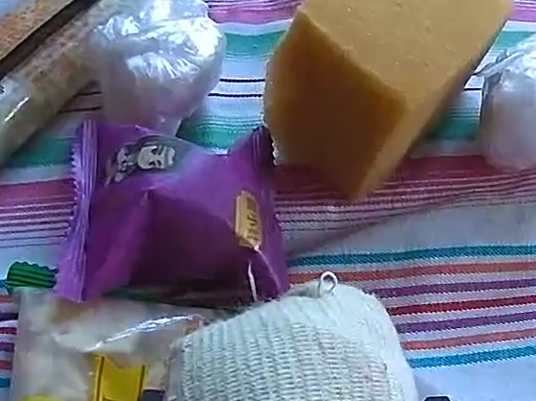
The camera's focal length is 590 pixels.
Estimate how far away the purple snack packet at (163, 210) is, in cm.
15.0
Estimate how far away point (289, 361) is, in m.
0.096
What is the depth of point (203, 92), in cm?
15.8
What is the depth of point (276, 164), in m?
0.180
